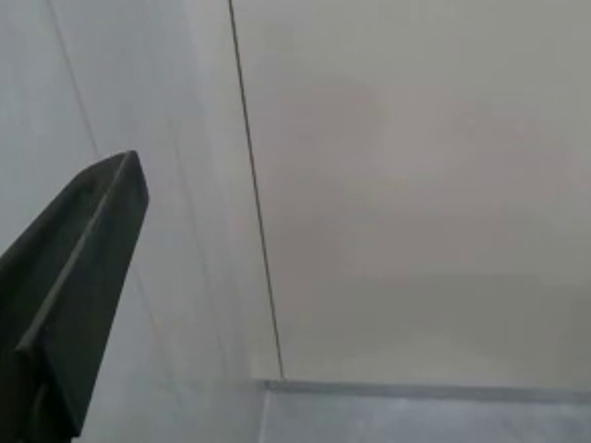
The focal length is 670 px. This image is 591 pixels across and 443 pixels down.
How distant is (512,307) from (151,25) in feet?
1.666

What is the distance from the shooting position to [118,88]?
37.3 cm

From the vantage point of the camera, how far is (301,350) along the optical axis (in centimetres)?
80.7

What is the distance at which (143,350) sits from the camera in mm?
441

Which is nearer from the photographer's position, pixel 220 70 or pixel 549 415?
pixel 220 70

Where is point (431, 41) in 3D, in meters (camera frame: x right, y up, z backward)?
(0.108, 0.143, -0.511)

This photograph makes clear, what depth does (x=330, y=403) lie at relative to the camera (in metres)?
0.957

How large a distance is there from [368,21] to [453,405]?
24.59 inches

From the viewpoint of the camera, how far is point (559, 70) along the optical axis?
1.708 feet

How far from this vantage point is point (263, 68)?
53.5cm

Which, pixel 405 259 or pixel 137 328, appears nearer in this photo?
pixel 137 328

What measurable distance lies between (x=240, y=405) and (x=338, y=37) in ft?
1.501

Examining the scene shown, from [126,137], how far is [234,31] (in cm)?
16.9

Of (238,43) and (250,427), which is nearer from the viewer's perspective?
(238,43)

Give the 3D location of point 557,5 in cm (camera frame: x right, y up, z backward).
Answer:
(20.0, 16.5, -48.2)

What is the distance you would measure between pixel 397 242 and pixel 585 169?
19.5 centimetres

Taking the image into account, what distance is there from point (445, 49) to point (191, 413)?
0.368 meters

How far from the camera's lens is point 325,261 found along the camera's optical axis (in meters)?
0.693

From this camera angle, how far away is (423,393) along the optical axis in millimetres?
946

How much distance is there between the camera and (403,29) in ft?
1.656

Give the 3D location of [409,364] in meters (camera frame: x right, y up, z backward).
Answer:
(0.143, -0.177, -0.818)
